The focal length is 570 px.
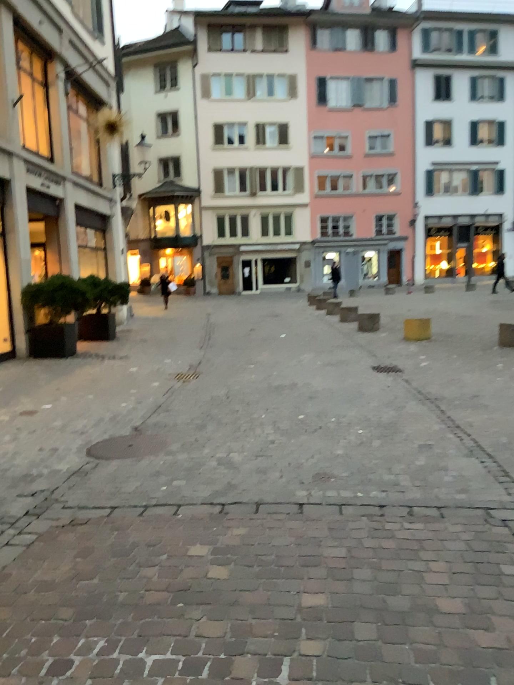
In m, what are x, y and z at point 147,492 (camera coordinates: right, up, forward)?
(-0.69, -1.00, 3.59)

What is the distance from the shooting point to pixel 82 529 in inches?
122

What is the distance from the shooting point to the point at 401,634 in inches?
81.5

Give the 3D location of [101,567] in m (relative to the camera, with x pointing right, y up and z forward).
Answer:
(-0.73, -1.09, 2.67)

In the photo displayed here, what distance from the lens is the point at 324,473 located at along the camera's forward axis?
374cm

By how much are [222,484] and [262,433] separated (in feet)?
3.76

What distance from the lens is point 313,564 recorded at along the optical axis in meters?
2.59

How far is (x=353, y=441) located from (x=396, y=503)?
118cm

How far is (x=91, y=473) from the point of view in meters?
4.01

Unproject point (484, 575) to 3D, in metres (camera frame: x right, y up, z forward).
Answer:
(0.99, -1.04, 2.46)

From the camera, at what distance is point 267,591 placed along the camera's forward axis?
2383mm

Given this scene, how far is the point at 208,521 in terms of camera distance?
3094 mm

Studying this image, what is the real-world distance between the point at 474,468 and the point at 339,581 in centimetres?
172

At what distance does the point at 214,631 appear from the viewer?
2125 millimetres

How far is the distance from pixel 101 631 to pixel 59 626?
190mm

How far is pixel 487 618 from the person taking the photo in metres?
2.17
